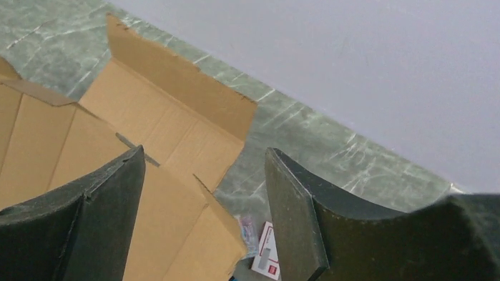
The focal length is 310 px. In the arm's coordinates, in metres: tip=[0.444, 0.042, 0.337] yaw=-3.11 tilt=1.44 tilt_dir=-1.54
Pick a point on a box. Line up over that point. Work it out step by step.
Box: at (2, 133)
Where the gripper would land: (210, 229)
Offset right in the picture ≈ -0.237 m
Offset up in the picture ≈ 0.106 m
Picture right, in the arm's axes = (cos(yaw), sin(yaw)) = (cos(-3.11), sin(-3.11)) = (-1.000, -0.032)
Picture up, in the arm's axes = (-sin(yaw), cos(yaw)) = (0.032, -1.000)
Move = offset right × picture right + offset up × picture up = -0.237 × (-1.000, -0.032) + 0.106 × (0.032, -1.000) = (0.240, -0.098) m
Goal = tip + move = (0.444, 0.042) + (0.240, -0.098) = (0.684, -0.056) m
Length of the move = √(0.240² + (-0.098)²) = 0.259 m
Already lined up (within 0.02 m)? 0.259 ≥ 0.02, so no
